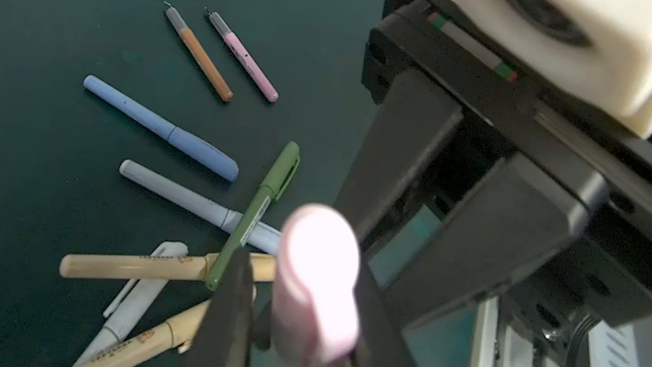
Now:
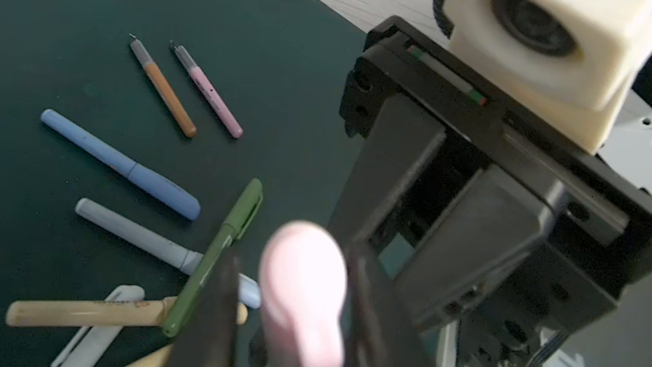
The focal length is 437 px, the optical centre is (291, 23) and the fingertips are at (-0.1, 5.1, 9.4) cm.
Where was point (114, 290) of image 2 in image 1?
[159, 246]
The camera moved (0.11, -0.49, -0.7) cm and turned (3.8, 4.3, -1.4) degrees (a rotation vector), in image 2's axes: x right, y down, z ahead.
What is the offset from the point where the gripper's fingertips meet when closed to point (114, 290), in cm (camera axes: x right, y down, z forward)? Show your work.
Same point in image 1: (159, 246)
Lens distortion: small
With the camera's turn undone = (159, 246) rotated by (-3.8, -4.3, 1.4) degrees = (110, 287)
Shift in x = 110 - 114 = -4 px, too small to triangulate
Depth ≈ 26.4 cm
Right of the camera ≈ -10.7 cm
Down from the camera ≈ 15.1 cm
Offset = (right, down, depth) - fingertips = (-10.7, 15.1, 26.4) - (-0.1, 5.1, 9.4) = (-10.6, 10.0, 17.0) cm
If I closed now, would that point be between the fingertips? no
